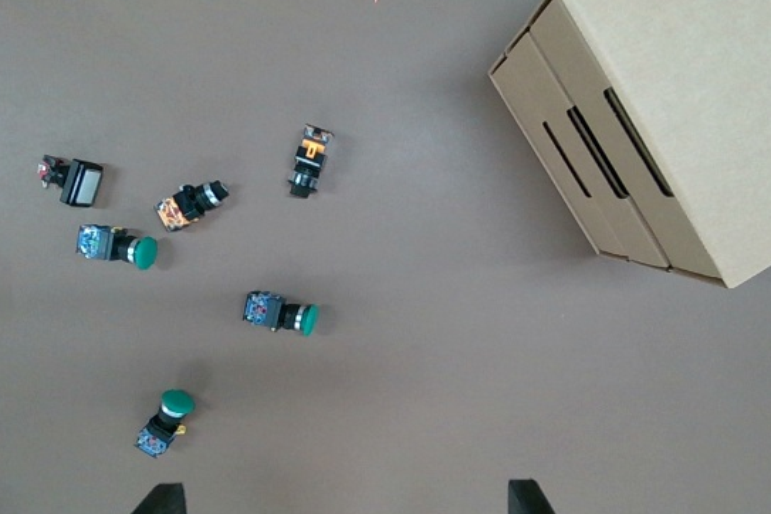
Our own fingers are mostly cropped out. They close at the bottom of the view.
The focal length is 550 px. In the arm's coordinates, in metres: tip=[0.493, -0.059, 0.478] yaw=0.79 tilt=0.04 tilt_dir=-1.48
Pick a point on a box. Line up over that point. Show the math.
Box: pixel (666, 83)
Where the gripper would land: (381, 280)
Offset right in the image ≈ 0.198 m
Offset up in the image ≈ 0.164 m
Image right, in the arm's axes = (cos(yaw), sin(yaw)) = (cos(0.79), sin(0.79)) = (0.704, 0.710)
Image up, in the arm's axes = (-sin(yaw), cos(yaw)) = (-0.710, 0.704)
Move = offset right × image right + offset up × image up = 0.198 × (0.704, 0.710) + 0.164 × (-0.710, 0.704) = (0.023, 0.256) m
Goal = tip + move = (0.493, -0.059) + (0.023, 0.256) = (0.516, 0.197) m
Distance to move = √(0.023² + 0.256²) = 0.257 m
Lined up before moving (within 0.02 m)? 0.257 ≥ 0.02, so no
